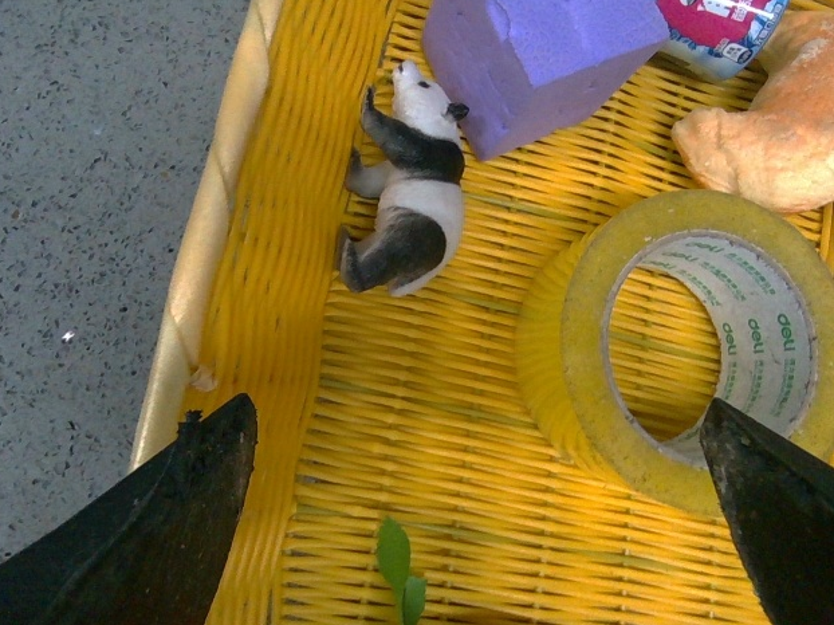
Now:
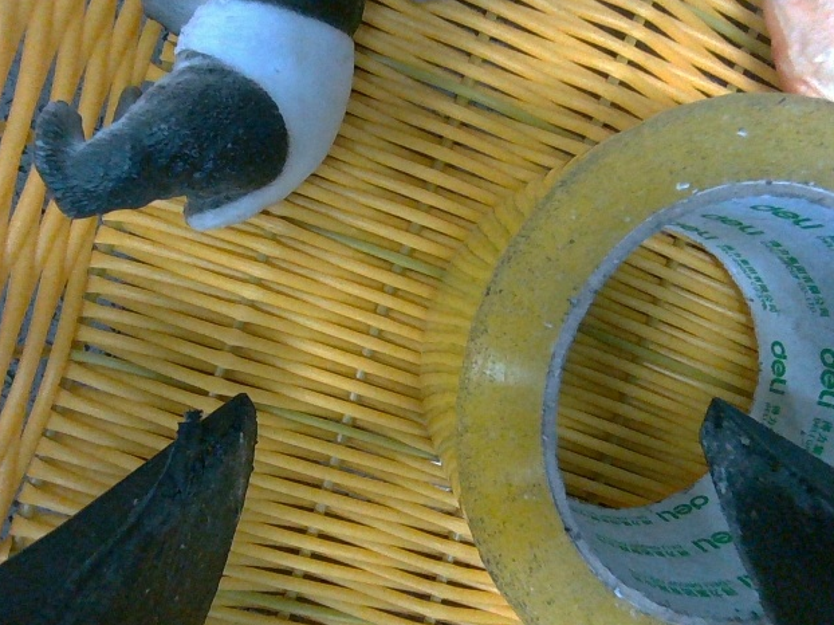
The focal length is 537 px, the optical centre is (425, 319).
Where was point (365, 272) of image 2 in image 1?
[474, 315]
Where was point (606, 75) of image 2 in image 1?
[592, 185]
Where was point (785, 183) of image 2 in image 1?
[697, 230]
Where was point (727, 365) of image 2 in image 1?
[700, 345]
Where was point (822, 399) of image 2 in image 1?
[755, 348]
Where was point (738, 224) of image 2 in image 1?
[683, 256]
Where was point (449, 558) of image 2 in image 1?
[552, 489]
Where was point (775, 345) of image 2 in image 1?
[725, 325]
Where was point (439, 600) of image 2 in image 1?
[551, 517]
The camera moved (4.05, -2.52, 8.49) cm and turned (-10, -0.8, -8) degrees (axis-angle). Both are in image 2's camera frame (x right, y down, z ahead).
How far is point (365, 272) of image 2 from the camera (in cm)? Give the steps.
In image 1: (474, 315)
Lens distortion: small
Corrected for the turn = (474, 315) rotated by (10, 0.8, 8) degrees = (489, 228)
Disparity in x = 489 - 365 = 124 px
Pixels from centre = 489 - 425 = 64 px
Depth = (focal length * move right - pixels from centre * move ahead) / disparity = (537 * 4.05 - 64 * 8.49) / 124 = (2174.85 - 543.36) / 124 = 1631.49 / 124 = 13.2 cm
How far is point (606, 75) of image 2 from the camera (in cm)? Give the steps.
In image 1: (592, 185)
Lens distortion: small
Corrected for the turn = (592, 185) rotated by (10, 0.8, 8) degrees = (635, 107)
Disparity in y = 107 - 75 = 32 px
Pixels from centre = 107 - 319 = -212 px
Depth = (focal length * move down - pixels from centre * move ahead) / disparity = (537 * (-2.52) - (-212) * 8.49) / 32 = (-1353.24 - (-1799.88)) / 32 = 446.64 / 32 = 14.0 cm
